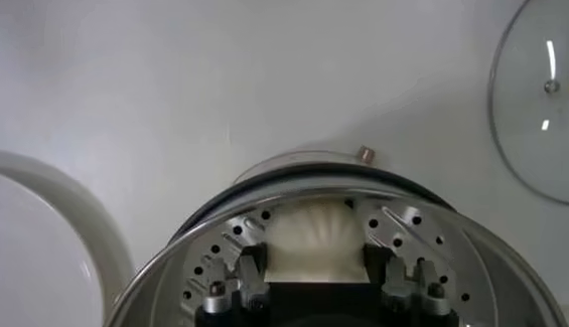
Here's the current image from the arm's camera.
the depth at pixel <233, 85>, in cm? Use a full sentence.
Along the camera's viewing axis, pixel <233, 85> is 37.8 centimetres out.
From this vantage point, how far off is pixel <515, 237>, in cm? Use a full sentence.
From the lens, pixel <515, 237> is about 40.1 centimetres away.
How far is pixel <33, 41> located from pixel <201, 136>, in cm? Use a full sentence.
As the crow flies, pixel <33, 41> to pixel <201, 136> is 20.5 centimetres.
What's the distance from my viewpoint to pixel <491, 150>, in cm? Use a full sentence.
Judging by eye, pixel <491, 150> is 38.6 centimetres from the camera.
